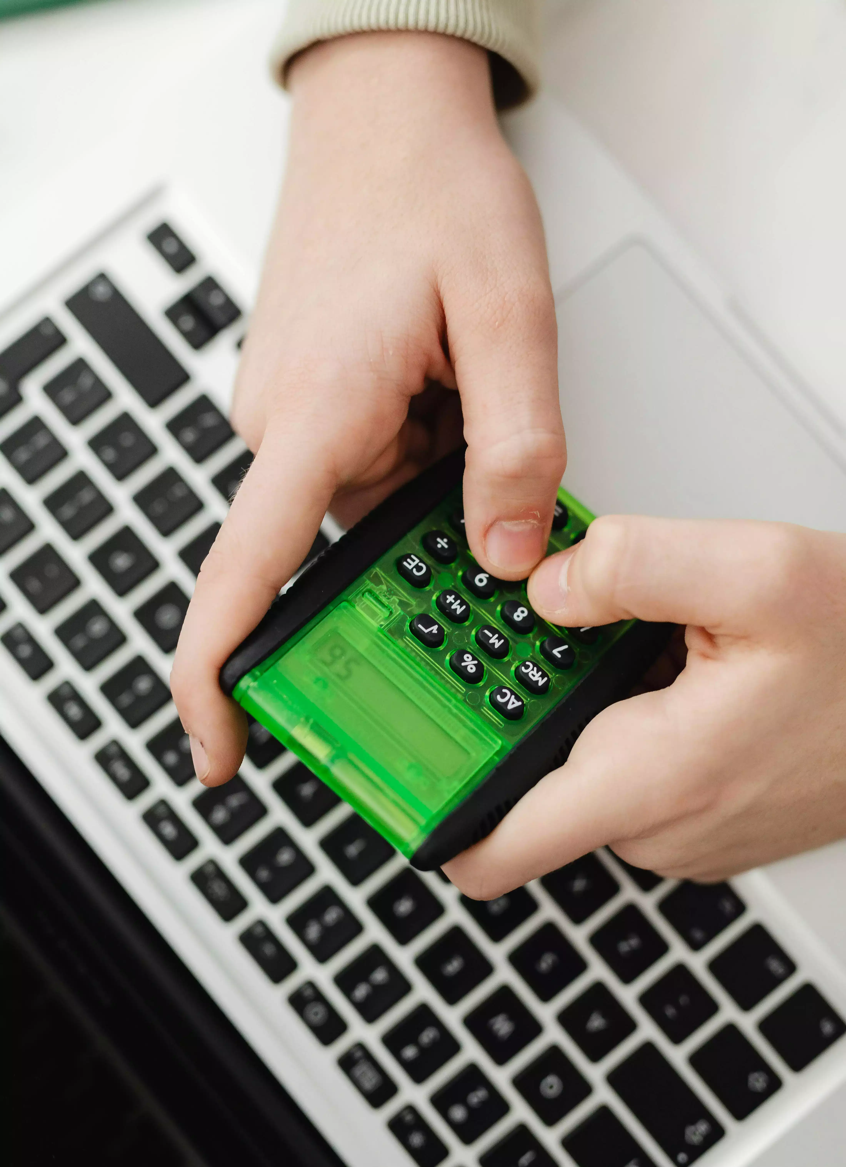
the green calculator depth estimate (cm): 31.6
lens-to-black keyboard key at pixel (127,340) distance (cm): 35.6
real distance the black keyboard key at pixel (127,340) to pixel (214,306) (cm): 2.5
pixel (214,306) range from camera (cm): 36.1
depth to pixel (763,928) (cm): 33.8
